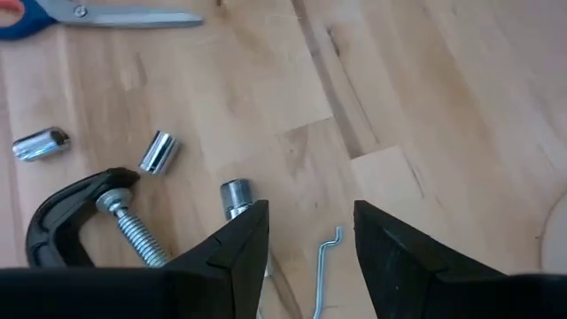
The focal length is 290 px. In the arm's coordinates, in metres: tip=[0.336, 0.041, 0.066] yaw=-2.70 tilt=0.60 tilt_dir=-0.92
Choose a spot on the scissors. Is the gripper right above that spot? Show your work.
Scissors: at (56, 12)
Spot straight below the gripper: (317, 215)
Gap right in the picture ≈ -0.191 m
Gap up in the picture ≈ 0.149 m
Picture right, in the arm's axes = (cos(yaw), sin(yaw)) = (cos(-2.70), sin(-2.70)) = (-0.904, -0.427)
Picture up, in the arm's axes = (-sin(yaw), cos(yaw)) = (0.427, -0.904)
Move = gap right × picture right + gap up × picture up = -0.191 × (-0.904, -0.427) + 0.149 × (0.427, -0.904) = (0.236, -0.053) m
New position = tip + move = (0.336, 0.041) + (0.236, -0.053) = (0.572, -0.012) m
Distance to move = √(0.236² + (-0.053)²) = 0.242 m
Lined up (within 0.02 m)? 0.242 ≥ 0.02, so no
